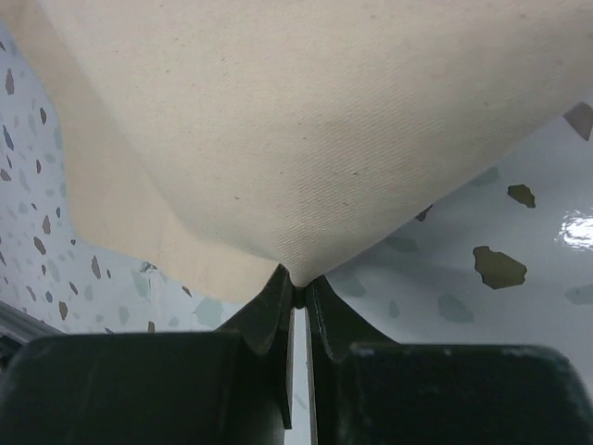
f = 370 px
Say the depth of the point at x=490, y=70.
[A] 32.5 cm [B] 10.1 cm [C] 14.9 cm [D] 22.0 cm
B
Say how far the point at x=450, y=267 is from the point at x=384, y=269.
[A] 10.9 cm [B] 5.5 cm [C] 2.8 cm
C
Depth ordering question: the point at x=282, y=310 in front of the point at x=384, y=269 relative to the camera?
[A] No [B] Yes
B
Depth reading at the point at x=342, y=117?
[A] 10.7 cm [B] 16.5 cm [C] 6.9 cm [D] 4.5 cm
A
